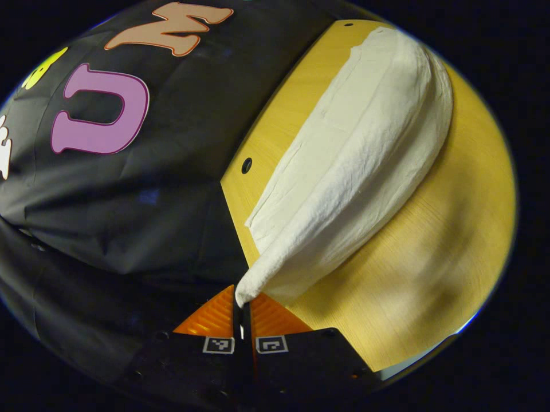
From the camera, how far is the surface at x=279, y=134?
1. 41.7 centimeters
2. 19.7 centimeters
1.
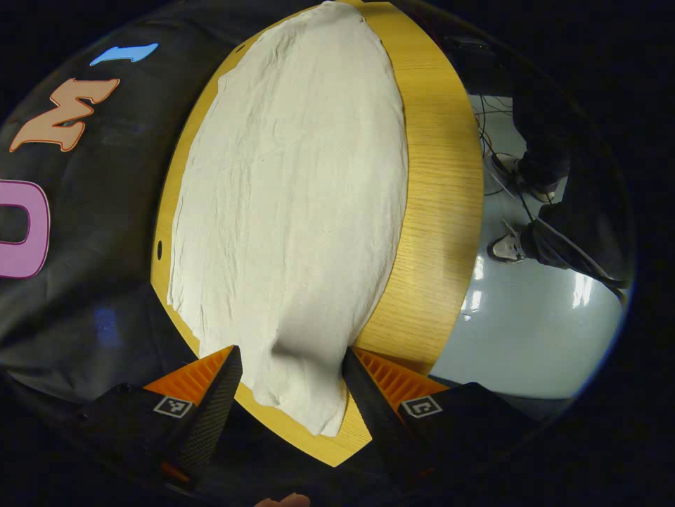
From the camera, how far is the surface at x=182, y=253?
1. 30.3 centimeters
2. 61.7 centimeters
1.
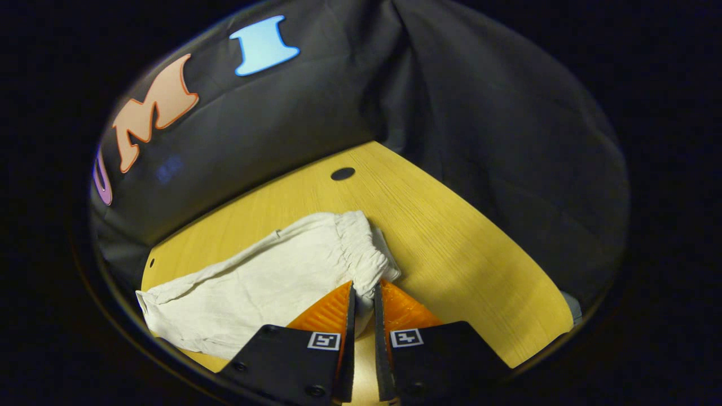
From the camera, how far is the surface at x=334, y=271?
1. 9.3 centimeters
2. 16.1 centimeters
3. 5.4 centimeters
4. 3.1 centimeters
2.
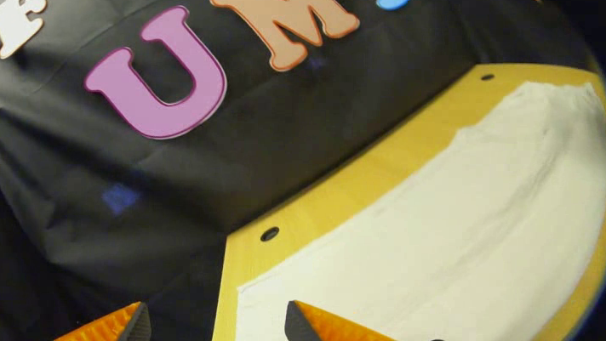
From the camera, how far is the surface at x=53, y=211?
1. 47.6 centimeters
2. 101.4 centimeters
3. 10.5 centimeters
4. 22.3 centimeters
1.
